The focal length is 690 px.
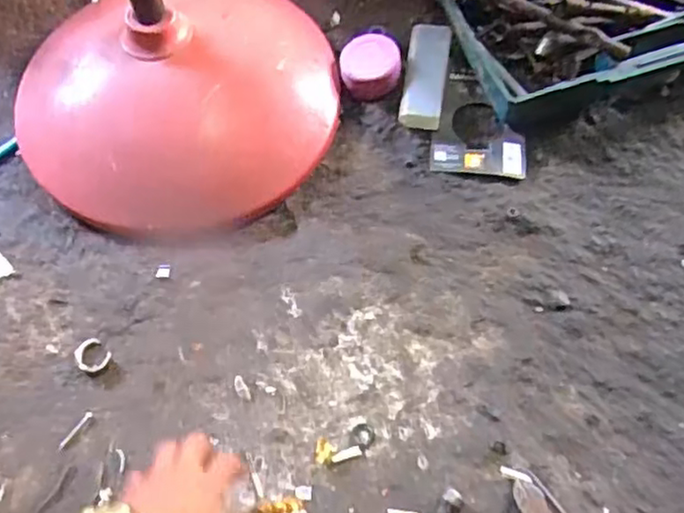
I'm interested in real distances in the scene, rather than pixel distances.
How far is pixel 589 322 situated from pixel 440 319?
16.2 centimetres

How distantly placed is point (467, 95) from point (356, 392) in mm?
407

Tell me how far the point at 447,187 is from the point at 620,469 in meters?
0.36

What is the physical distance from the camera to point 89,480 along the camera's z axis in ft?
2.23

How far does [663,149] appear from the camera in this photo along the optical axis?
83.5 centimetres

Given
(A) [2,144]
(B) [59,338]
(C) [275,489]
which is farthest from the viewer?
(A) [2,144]

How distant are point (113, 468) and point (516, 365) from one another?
43.1 centimetres

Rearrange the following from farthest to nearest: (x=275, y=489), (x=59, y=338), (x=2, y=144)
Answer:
1. (x=2, y=144)
2. (x=59, y=338)
3. (x=275, y=489)

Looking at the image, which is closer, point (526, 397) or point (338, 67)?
point (526, 397)

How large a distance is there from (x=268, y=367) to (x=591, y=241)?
1.306 ft

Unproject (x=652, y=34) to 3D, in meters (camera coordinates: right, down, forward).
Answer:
(0.371, -0.265, 0.822)

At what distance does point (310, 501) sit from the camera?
673mm

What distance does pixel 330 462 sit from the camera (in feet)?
2.26

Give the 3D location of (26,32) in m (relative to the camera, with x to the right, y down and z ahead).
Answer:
(-0.414, -0.295, 0.902)

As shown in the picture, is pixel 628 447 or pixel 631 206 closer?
pixel 628 447

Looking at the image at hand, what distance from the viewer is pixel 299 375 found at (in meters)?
0.73

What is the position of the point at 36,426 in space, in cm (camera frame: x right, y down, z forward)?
(-31.7, 17.6, 71.2)

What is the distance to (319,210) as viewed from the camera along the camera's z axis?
0.82m

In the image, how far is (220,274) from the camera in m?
0.77

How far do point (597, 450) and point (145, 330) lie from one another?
19.19 inches

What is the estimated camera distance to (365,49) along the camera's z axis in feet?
2.82

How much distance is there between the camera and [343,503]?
26.45 inches
